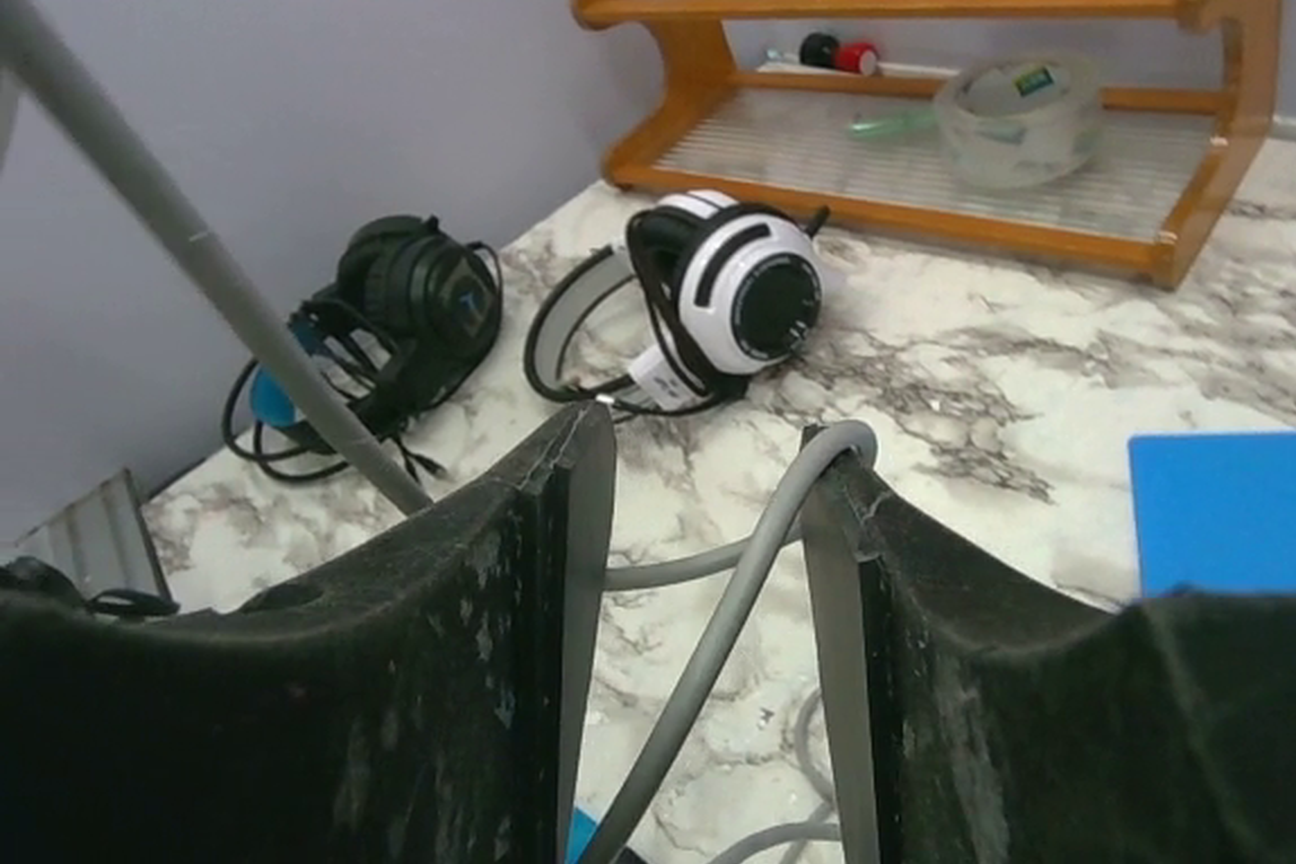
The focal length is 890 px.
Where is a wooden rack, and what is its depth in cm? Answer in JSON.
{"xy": [904, 204], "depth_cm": 63.2}
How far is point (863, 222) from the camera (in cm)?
63.2
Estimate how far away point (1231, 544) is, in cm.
37.9
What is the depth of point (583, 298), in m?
0.649
